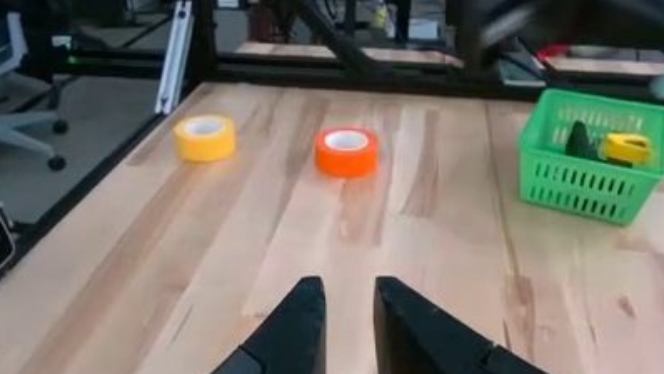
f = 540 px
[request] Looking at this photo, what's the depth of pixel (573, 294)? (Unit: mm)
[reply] 385
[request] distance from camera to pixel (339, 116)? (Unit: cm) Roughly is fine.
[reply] 65
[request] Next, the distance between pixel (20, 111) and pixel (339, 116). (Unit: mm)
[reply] 2713
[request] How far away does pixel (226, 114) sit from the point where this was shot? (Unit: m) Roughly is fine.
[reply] 0.65
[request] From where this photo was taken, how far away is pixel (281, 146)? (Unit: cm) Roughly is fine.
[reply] 58
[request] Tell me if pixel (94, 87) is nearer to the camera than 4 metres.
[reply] Yes
